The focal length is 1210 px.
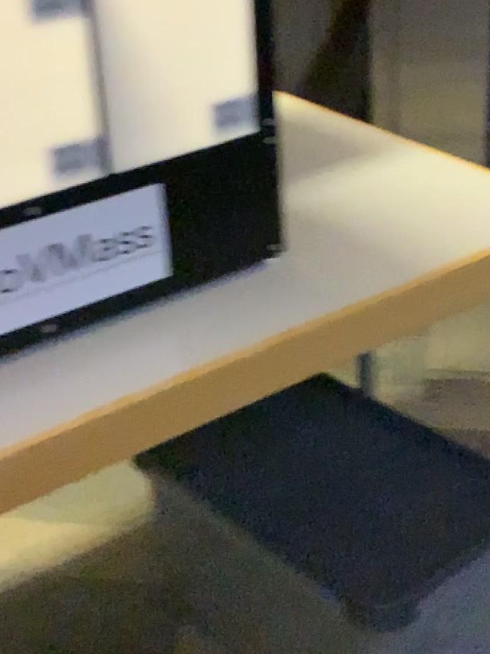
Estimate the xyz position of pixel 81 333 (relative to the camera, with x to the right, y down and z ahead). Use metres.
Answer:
(-0.20, 0.01, 1.51)

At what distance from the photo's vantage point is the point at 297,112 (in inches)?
84.1

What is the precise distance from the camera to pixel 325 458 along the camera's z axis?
1.97 m

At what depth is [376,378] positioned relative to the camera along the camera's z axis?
2.66m

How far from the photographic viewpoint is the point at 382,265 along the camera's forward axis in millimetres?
1638

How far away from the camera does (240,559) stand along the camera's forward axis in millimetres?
1967

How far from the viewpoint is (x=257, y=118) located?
5.09 ft

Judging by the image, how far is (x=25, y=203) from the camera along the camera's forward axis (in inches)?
55.4

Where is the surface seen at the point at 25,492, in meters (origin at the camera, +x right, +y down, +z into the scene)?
(-0.24, 0.18, 1.37)

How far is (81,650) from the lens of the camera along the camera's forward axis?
209 centimetres

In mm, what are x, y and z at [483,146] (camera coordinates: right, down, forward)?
(781, -588, 3897)

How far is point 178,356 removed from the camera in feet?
4.75
